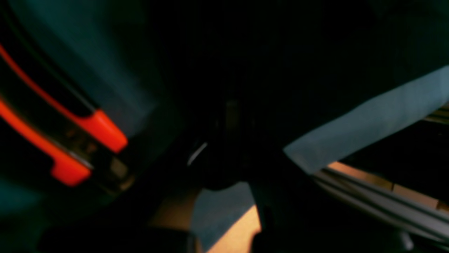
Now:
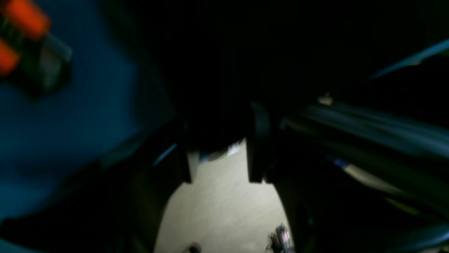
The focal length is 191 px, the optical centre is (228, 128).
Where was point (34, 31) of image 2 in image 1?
[106, 143]
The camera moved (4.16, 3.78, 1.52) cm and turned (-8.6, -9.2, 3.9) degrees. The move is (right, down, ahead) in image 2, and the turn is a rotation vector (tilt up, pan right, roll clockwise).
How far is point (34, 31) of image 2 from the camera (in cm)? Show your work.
In image 1: (106, 143)
Lens distortion: too large to triangulate
Depth ≈ 7.9 cm
